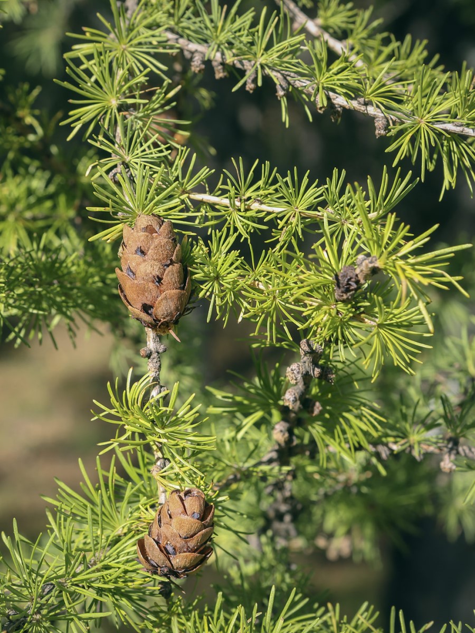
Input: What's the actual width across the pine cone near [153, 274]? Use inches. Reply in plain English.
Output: A gripper closing on the pine cone near [153, 274] needs an opening of about 0.7 in.
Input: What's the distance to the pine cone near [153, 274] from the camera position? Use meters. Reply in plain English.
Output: The distance from the camera to the pine cone near [153, 274] is 0.202 m.
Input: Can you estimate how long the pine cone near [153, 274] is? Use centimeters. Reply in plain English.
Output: The real-world length of the pine cone near [153, 274] comes to approximately 3.1 cm.
